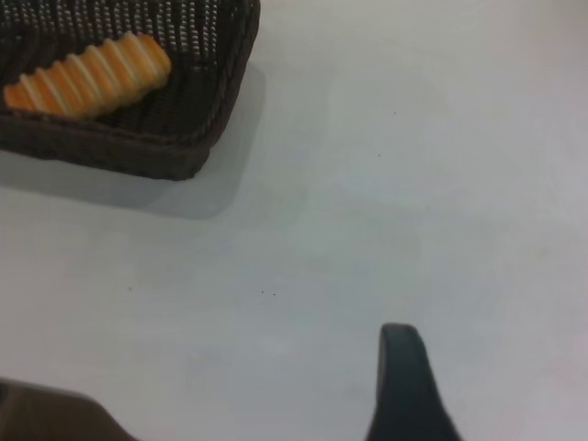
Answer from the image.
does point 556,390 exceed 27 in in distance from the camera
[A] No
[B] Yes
A

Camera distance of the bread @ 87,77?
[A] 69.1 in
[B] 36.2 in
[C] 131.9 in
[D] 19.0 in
D

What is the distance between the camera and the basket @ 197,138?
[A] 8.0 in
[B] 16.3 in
B

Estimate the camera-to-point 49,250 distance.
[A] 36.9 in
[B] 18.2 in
B

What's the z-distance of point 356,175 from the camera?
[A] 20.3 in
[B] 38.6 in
A

